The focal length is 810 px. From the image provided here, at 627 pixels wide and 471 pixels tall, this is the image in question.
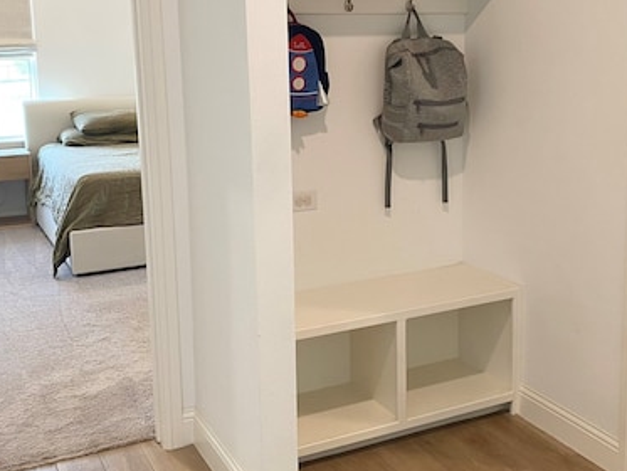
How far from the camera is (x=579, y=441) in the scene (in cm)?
279

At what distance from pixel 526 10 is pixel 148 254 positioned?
1567 millimetres

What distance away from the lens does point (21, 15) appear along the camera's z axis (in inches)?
263

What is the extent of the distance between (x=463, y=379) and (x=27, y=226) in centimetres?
452

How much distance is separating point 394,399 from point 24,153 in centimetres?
464

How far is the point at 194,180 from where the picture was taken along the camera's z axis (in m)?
2.70

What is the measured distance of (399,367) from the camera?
9.26ft

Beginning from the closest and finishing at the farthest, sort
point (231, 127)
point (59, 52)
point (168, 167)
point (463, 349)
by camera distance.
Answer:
point (231, 127) → point (168, 167) → point (463, 349) → point (59, 52)

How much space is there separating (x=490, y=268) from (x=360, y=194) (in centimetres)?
60

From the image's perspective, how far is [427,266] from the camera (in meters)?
3.23

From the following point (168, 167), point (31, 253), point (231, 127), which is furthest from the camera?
point (31, 253)

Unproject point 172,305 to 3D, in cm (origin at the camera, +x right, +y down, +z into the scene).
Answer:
(-49, 24, 285)

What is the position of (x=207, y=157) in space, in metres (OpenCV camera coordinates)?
(-0.33, -0.25, 2.52)

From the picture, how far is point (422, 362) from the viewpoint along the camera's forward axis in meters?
3.31

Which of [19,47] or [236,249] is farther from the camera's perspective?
[19,47]

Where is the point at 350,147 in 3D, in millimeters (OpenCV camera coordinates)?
(138, -328, 2979)

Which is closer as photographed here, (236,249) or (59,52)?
(236,249)

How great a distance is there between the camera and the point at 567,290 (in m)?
2.77

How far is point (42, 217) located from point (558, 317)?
4.51 metres

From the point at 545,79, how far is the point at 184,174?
128cm

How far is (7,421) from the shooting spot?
3199 millimetres

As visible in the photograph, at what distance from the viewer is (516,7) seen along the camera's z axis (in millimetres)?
2806

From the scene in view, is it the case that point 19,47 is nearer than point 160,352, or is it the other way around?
point 160,352
